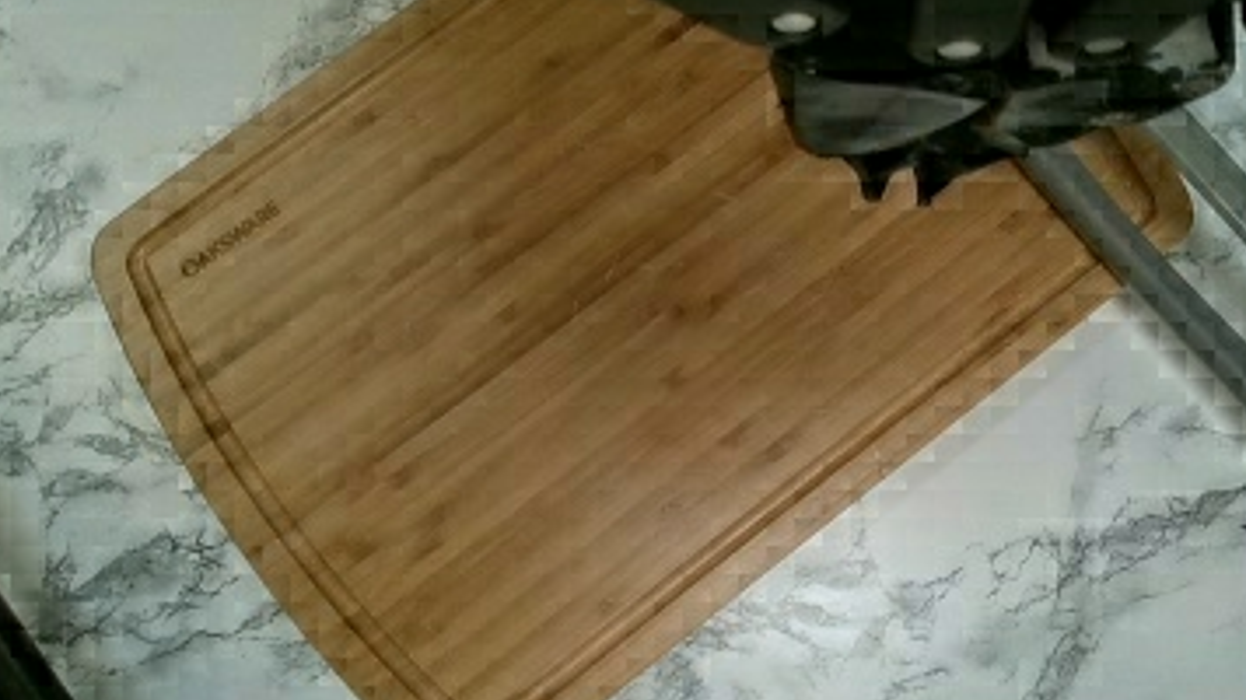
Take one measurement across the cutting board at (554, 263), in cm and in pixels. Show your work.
Actual size ≈ 29.7 cm
Endpoints: (373, 36), (783, 550)
Size in pixels = √((783 − 373)² + (550 − 36)²) = 657 px
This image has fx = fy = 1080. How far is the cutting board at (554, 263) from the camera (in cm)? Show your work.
Depth = focal length × actual size / size in pixels = 1080 × 29.7 / 657 = 48.8 cm
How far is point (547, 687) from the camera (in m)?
0.443
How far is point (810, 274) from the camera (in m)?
0.466
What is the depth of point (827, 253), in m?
0.467
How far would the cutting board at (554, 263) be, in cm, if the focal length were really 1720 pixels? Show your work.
Depth = focal length × actual size / size in pixels = 1720 × 29.7 / 657 = 77.8 cm
